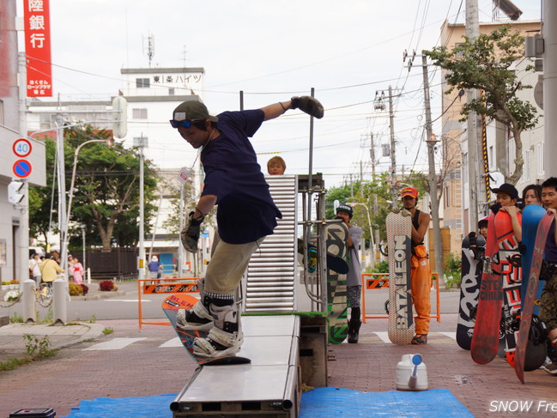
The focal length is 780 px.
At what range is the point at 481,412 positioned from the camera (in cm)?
606

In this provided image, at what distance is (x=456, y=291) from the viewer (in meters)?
31.9

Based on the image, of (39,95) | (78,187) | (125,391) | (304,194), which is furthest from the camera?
(78,187)

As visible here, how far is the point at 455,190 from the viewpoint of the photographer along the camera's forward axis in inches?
2708

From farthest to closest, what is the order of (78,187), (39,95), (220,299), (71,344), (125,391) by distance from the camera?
(78,187)
(39,95)
(71,344)
(125,391)
(220,299)

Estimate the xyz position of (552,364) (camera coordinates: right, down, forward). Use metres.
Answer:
(2.80, 1.59, 7.97)

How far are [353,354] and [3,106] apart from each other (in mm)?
31464

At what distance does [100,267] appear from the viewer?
206 ft

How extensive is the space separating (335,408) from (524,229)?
2.84 metres

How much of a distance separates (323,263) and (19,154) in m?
10.5

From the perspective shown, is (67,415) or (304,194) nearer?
(67,415)

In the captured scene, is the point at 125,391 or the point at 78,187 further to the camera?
the point at 78,187

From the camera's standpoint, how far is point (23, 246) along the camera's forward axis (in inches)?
766

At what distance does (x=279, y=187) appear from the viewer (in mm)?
10016

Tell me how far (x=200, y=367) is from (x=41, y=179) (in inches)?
1492

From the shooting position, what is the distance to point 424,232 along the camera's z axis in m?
10.9

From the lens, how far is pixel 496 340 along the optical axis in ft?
28.4

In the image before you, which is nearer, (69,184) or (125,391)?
(125,391)

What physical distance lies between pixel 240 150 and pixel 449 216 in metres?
69.6

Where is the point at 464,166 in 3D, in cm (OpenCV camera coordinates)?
(1298, -299, 5427)

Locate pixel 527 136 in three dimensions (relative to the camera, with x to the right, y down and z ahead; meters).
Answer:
(12.57, -3.64, 39.36)

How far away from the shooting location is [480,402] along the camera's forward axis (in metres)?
6.47

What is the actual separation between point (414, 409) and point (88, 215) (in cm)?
6533
